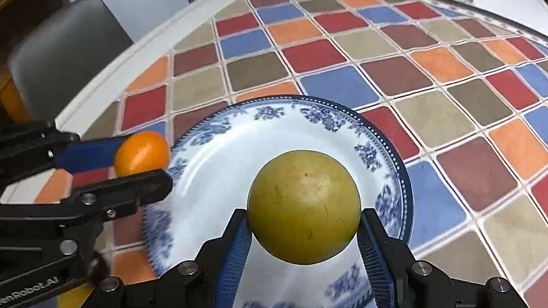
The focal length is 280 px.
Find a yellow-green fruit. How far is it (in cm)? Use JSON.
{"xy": [303, 201], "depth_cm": 10.1}
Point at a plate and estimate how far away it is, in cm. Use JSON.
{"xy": [281, 300], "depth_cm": 16.2}
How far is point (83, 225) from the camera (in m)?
0.08
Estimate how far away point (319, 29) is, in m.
0.39
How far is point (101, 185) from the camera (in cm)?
9.6
